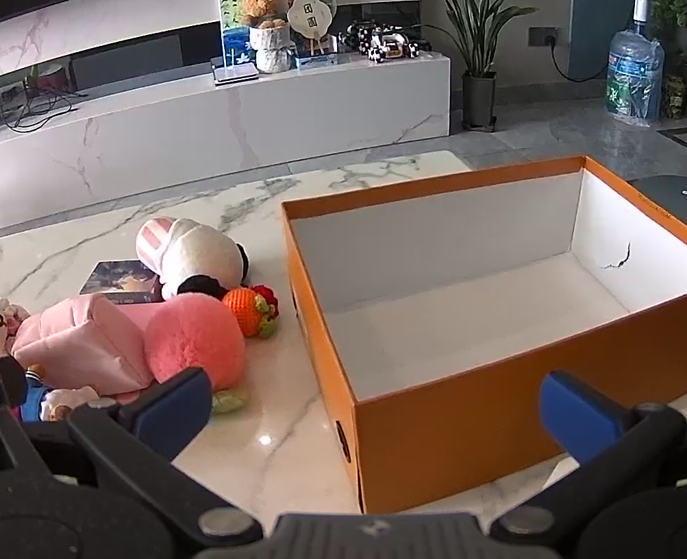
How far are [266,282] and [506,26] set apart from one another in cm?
195.6

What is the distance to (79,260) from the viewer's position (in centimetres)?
57.6

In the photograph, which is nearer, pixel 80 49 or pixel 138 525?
pixel 138 525

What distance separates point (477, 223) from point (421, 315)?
9.7 centimetres

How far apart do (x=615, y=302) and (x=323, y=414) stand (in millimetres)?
291

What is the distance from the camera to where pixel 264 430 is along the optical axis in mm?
366

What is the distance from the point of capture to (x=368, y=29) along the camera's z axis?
5.789 ft

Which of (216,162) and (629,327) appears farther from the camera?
(216,162)

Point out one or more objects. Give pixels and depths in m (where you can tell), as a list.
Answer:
- striped hat [151,243]: 0.465 m
- water bottle [634,70]
- small orange knitted toy [247,311]
- pink pouch [86,345]: 0.339 m
- empty orange box [456,407]: 0.256 m

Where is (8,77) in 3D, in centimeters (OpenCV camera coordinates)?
(-126.2, -72.1, 150.2)

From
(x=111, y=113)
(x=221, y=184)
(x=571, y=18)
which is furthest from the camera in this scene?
(x=571, y=18)

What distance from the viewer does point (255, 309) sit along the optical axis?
43.1cm

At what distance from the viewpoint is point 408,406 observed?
246 mm

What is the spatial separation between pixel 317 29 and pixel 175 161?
0.668 m

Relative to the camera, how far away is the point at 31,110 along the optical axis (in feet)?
5.216

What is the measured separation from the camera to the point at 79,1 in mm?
1436

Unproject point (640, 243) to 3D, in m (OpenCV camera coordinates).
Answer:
(0.258, -0.029, 0.394)

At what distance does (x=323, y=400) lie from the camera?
1.242ft
